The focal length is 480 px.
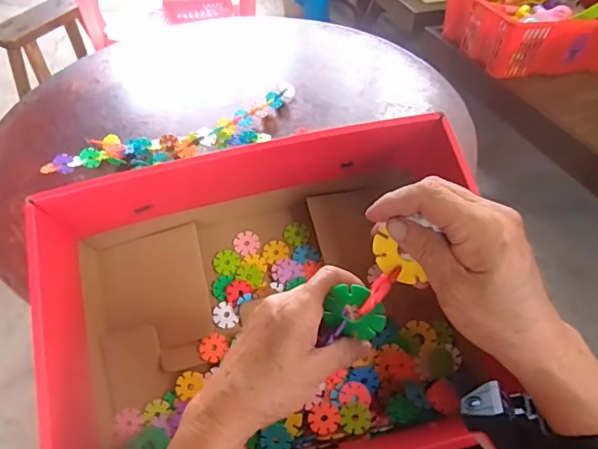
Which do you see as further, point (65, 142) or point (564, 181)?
point (564, 181)

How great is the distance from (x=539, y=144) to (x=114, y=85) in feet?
3.137

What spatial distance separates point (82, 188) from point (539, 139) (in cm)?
107.0

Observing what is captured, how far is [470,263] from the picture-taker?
259 millimetres

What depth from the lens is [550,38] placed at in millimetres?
1127

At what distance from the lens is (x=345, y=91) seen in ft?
2.828

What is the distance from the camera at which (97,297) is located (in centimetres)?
54.3

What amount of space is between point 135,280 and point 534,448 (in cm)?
42.4

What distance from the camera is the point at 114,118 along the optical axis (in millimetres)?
819

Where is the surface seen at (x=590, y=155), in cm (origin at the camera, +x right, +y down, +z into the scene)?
(61.2, -14.6, 103.4)

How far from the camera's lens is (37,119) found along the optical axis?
0.811 meters

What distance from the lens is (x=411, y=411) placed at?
49.2 centimetres

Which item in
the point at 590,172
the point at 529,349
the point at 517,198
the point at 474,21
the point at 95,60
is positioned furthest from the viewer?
the point at 517,198

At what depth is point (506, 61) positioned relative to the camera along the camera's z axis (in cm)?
116.0

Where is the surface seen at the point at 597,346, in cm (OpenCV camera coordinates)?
(70.6, 28.7, 118.1)

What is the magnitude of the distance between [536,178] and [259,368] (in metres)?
1.281

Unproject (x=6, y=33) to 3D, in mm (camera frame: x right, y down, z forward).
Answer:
(-846, -550, 1320)

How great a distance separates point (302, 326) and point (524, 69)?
3.746 ft

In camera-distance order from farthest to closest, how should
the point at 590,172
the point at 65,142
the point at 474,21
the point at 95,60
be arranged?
the point at 474,21 → the point at 590,172 → the point at 95,60 → the point at 65,142

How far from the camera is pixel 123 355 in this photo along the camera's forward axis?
520mm

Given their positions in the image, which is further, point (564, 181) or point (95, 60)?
point (564, 181)

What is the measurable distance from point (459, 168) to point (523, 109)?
88.4 cm

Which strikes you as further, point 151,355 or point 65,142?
point 65,142
